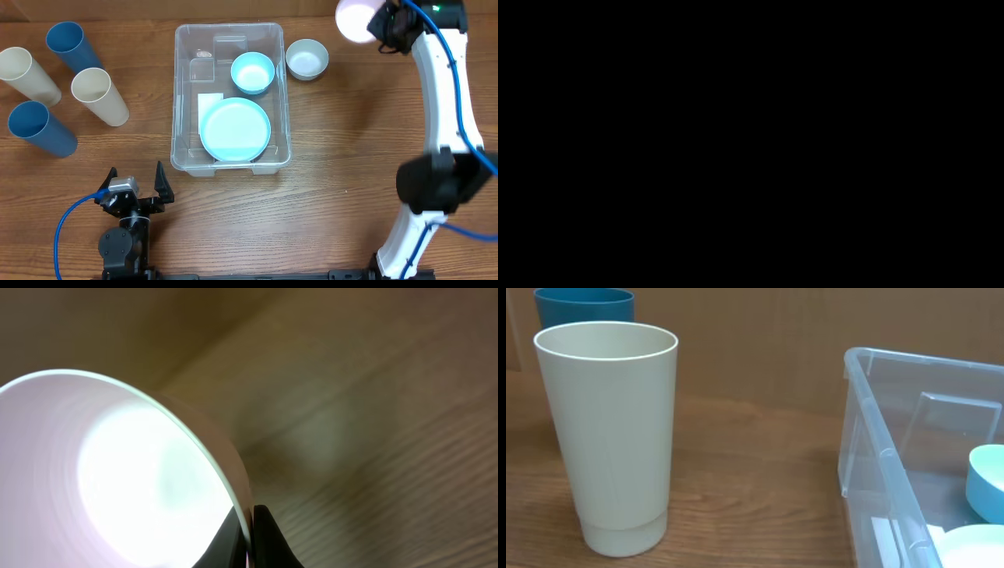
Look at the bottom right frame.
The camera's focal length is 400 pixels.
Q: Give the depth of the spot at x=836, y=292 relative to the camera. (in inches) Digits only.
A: 21.2
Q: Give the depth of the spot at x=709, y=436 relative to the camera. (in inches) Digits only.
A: 20.3
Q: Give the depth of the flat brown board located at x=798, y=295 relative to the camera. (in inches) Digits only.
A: 21.6
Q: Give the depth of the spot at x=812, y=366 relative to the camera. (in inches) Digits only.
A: 23.2
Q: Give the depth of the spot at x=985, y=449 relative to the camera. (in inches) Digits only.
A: 16.9
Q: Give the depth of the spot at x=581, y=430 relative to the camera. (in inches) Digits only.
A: 10.1
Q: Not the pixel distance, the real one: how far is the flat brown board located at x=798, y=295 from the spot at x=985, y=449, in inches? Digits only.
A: 11.8
